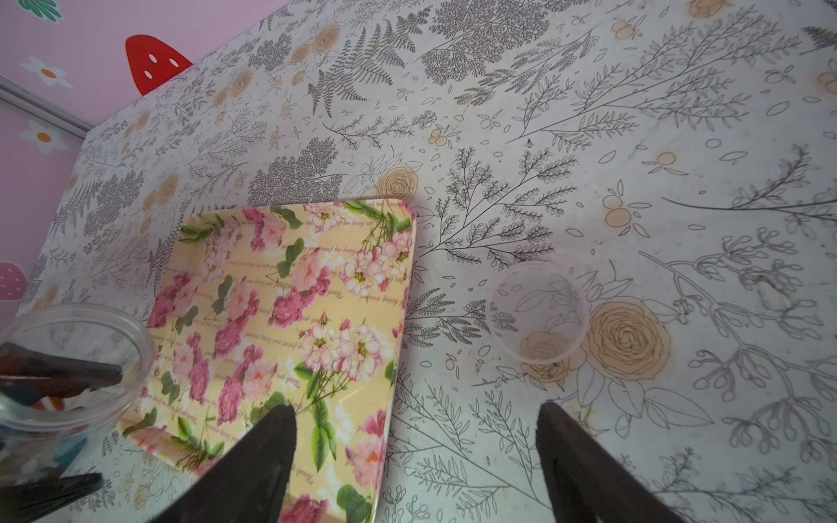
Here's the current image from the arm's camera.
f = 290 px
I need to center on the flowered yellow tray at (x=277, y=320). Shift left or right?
left
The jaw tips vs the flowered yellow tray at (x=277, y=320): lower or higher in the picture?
lower
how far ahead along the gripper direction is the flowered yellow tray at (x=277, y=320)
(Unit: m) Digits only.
0.141
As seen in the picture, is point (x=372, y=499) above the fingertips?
no
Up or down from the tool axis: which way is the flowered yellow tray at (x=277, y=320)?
down
